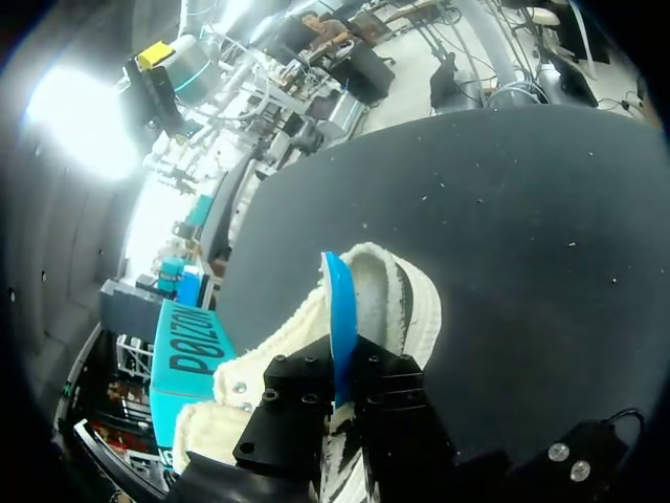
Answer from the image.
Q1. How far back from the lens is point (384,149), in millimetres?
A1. about 226 mm

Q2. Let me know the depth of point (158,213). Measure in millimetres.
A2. about 3723 mm

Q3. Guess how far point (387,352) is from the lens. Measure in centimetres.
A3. about 9.1 cm

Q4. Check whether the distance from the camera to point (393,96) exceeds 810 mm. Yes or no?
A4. yes

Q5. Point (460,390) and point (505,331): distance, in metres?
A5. about 0.044 m

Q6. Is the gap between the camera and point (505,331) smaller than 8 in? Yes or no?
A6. yes

